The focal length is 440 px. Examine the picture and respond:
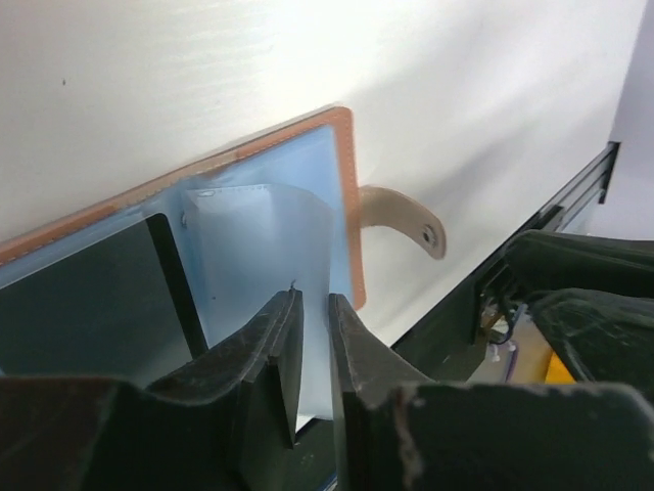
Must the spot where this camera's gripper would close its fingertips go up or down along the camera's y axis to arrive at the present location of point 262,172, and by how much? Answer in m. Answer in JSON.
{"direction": "up", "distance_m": 0.045}

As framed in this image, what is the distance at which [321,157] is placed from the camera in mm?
182

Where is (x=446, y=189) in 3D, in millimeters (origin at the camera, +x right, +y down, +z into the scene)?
(75, -35, 278)

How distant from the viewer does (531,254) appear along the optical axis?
0.15 metres

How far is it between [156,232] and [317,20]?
3.72 inches

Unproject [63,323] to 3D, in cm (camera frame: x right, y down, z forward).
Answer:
(-7.5, 2.2, 12.5)

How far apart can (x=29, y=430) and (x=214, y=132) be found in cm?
12.4

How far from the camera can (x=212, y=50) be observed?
0.441 ft

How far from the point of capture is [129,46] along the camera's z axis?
0.384 ft

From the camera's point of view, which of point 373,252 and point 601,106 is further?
point 601,106

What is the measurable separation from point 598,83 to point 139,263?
494 mm

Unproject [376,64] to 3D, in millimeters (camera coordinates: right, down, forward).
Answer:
(21, -78, 192)

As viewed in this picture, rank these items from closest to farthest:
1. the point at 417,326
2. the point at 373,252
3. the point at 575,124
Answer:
1. the point at 373,252
2. the point at 417,326
3. the point at 575,124

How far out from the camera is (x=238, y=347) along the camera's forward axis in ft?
0.31

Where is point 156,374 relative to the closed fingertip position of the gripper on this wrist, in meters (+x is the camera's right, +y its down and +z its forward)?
(-0.056, 0.027, 0.006)

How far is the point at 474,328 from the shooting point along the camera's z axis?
1.312 feet

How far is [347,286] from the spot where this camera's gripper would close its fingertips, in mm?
80

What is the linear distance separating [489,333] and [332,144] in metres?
0.32

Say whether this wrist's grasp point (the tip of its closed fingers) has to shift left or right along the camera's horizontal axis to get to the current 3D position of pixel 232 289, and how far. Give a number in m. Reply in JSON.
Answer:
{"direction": "left", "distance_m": 0.030}

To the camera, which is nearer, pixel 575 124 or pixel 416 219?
pixel 416 219

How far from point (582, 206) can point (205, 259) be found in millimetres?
576

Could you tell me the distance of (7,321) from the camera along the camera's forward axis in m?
0.11

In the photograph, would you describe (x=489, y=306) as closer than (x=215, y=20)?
No

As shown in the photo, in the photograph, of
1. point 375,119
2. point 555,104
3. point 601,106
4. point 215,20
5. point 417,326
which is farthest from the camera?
point 601,106

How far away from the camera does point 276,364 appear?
0.293 ft

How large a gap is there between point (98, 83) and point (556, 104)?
1.242 ft

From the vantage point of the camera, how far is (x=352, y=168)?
0.657 ft
